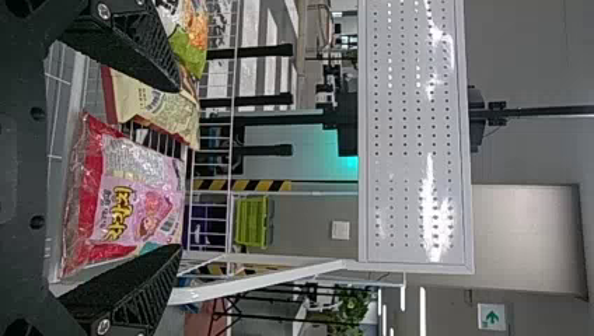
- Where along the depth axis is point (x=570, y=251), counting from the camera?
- 193.6 cm
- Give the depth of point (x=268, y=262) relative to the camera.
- 54.7 cm
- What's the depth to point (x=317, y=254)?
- 218.9 cm
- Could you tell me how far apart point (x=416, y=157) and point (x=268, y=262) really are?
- 32.4 cm
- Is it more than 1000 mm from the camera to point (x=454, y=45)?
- no
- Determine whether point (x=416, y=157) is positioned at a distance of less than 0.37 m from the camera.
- no
